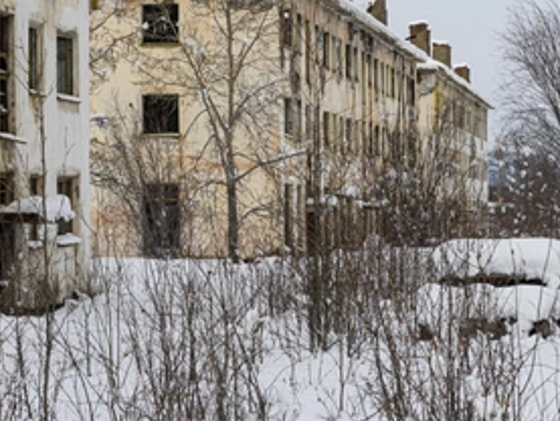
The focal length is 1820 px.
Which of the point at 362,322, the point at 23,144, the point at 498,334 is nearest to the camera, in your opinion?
the point at 498,334

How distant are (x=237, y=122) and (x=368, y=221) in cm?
2785

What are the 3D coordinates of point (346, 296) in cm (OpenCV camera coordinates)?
(62, 80, 1693)

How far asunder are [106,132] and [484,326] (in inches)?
1421

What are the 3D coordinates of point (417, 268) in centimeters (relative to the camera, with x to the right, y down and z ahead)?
(114, 48, 1515)

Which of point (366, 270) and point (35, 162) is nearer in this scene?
point (366, 270)

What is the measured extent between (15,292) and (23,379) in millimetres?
1512

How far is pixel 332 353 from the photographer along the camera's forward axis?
1677cm

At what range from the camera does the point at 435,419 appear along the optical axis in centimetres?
913

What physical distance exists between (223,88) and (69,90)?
1390 cm

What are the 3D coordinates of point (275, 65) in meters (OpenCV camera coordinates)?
(-0.10, -3.65, 45.71)

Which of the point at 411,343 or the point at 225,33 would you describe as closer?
the point at 411,343

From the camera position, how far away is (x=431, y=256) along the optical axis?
1530 centimetres

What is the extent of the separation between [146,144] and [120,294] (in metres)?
32.1

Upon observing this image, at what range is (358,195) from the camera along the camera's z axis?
59.0 feet

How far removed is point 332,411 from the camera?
13.4m

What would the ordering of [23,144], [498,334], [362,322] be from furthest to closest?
[23,144]
[362,322]
[498,334]

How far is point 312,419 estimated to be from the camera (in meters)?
13.3

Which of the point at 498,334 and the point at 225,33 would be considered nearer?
the point at 498,334

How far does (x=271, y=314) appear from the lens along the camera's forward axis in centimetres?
1744

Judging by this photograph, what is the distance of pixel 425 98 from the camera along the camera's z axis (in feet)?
250

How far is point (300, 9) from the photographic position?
4843 cm

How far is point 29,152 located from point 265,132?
16425 millimetres
